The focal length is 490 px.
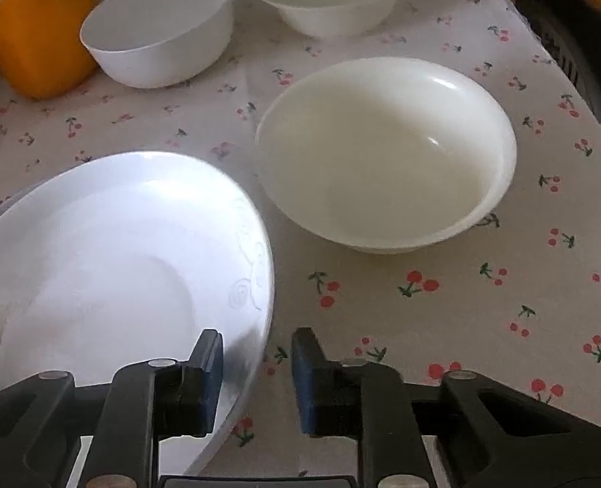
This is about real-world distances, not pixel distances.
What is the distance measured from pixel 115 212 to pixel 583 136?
0.25 meters

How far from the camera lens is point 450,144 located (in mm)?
236

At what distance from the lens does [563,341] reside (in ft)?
0.62

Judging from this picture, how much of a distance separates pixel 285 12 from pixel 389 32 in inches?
3.08

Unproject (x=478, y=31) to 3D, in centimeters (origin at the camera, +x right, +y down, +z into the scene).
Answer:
(12.7, -14.6, 30.9)

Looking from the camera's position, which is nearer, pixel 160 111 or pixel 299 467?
pixel 299 467

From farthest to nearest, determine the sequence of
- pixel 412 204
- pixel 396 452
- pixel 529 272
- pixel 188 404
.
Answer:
pixel 412 204
pixel 529 272
pixel 188 404
pixel 396 452

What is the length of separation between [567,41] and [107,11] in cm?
53.7

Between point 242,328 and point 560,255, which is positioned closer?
point 242,328

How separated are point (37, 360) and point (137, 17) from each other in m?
0.27

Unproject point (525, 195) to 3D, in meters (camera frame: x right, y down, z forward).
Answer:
(0.114, -0.023, 0.234)

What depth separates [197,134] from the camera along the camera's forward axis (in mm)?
295

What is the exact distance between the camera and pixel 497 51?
294 millimetres

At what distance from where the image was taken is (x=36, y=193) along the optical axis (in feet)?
0.65

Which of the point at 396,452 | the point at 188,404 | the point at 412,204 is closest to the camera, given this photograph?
the point at 396,452

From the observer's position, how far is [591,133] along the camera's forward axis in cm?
24.4

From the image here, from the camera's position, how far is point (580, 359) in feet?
0.60

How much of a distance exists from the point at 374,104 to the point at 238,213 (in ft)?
0.38

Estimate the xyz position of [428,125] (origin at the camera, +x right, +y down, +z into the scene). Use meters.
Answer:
(0.065, -0.059, 0.243)

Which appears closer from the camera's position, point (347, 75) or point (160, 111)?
point (347, 75)

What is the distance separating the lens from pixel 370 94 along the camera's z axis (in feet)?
0.81

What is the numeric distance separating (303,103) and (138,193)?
9.6cm

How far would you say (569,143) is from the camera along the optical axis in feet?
0.80
